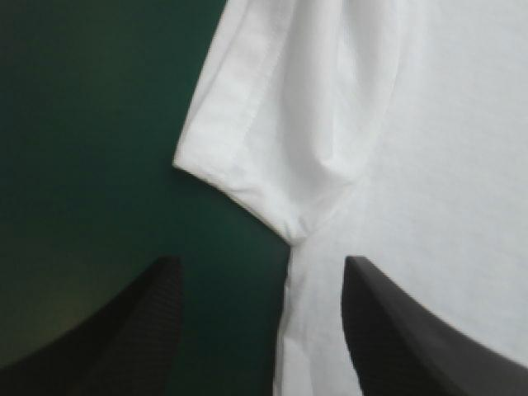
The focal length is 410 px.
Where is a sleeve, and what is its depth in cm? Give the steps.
Location: (281, 128)
Edge pixels: (199, 79), (375, 137)
Span in the image = √((375 − 199)² + (137 − 79)²) = 185 px
Physical span ≈ 8.0 cm
Depth = focal length × physical span ÷ span in the image = 410 × 8.0 ÷ 185 = 17.7 cm
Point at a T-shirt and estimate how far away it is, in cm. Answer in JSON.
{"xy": [361, 123], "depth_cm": 17.5}
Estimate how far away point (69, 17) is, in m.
0.19
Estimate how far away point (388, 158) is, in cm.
17.5
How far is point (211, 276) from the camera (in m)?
0.17
